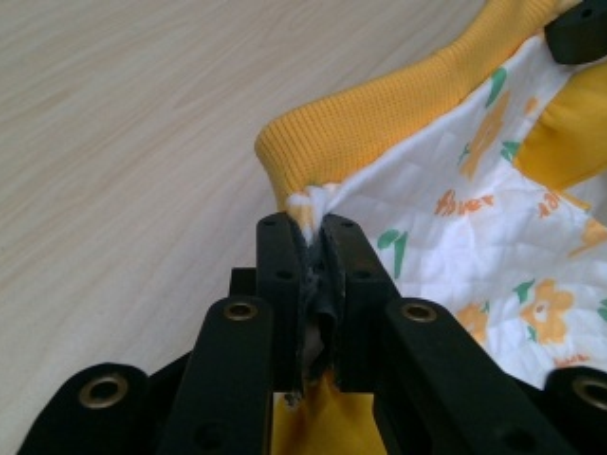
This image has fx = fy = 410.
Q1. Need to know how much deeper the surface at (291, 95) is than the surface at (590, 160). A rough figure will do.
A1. 8cm

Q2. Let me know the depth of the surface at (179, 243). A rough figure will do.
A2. 20cm

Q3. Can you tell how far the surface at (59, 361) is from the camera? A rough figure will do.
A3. 17cm

